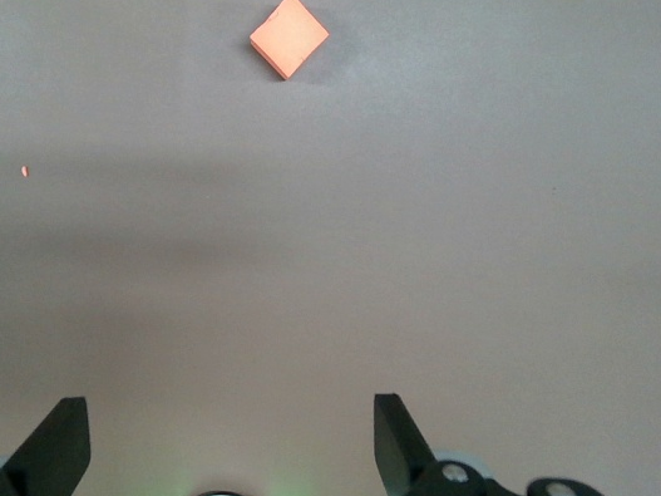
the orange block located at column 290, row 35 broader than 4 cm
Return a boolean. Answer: True
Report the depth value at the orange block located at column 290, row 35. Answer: Around 517 mm.
